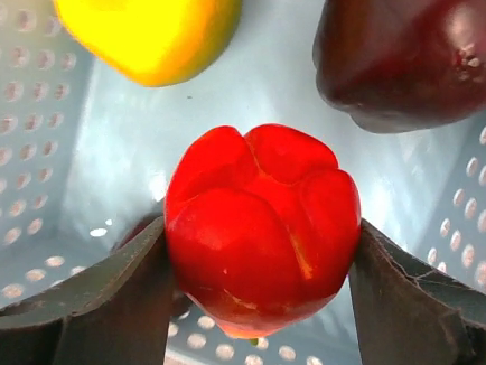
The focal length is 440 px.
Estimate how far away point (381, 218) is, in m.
0.221
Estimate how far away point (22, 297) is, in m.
0.202
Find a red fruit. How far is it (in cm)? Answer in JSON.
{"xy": [260, 213], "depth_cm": 11.2}
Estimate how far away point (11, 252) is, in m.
0.218
